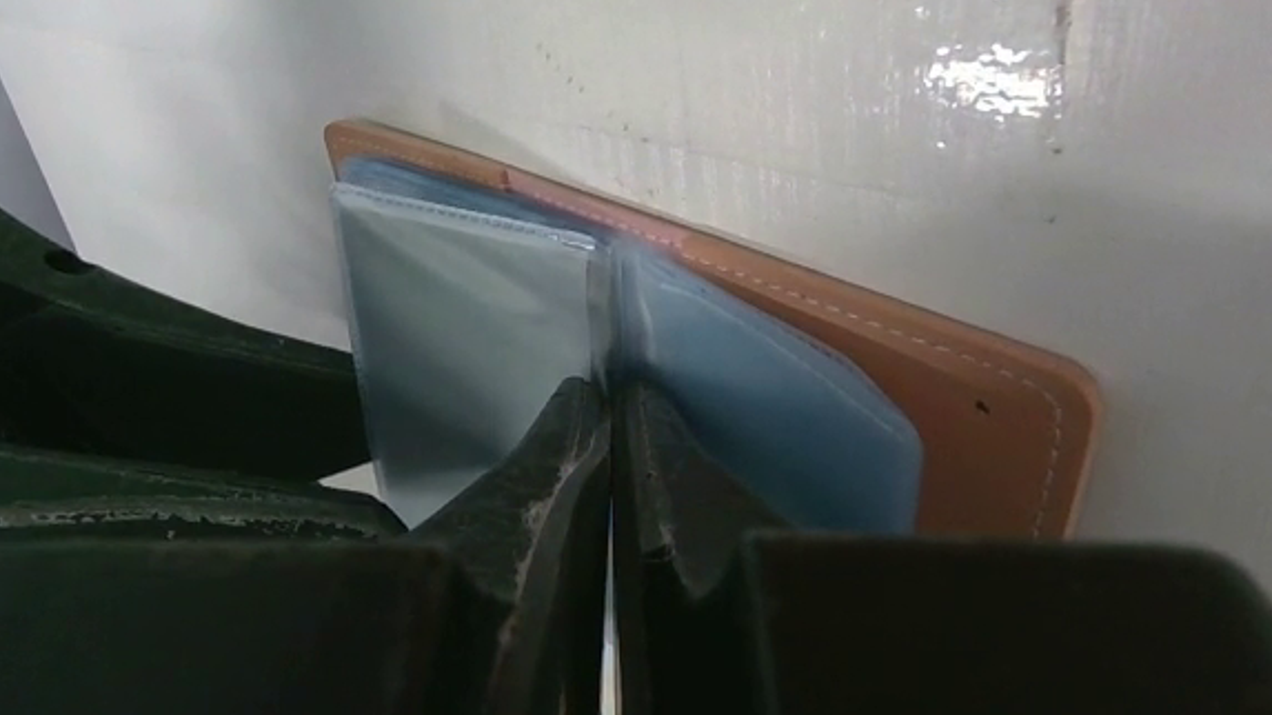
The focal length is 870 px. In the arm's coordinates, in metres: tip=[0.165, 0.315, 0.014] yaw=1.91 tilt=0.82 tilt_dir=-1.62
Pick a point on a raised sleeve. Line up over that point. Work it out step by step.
Raised sleeve: at (458, 363)
Where the gripper would land: (644, 378)
Gap right in the picture ≈ -0.037 m
Gap up in the picture ≈ -0.009 m
Picture right, in the arm's axes = (cos(yaw), sin(yaw)) = (cos(1.91), sin(1.91)) = (-0.333, 0.943)
Picture up, in the arm's axes = (-sin(yaw), cos(yaw)) = (-0.943, -0.333)
Move = gap right · picture right + gap up · picture up = -0.037 · (-0.333, 0.943) + (-0.009) · (-0.943, -0.333) = (0.021, -0.032) m
New position = tip + move = (0.165, 0.315) + (0.021, -0.032) = (0.186, 0.283) m
Distance to move = √(0.021² + (-0.032)²) = 0.038 m
Lined up before moving (within 0.02 m)? 0.038 ≥ 0.02, so no
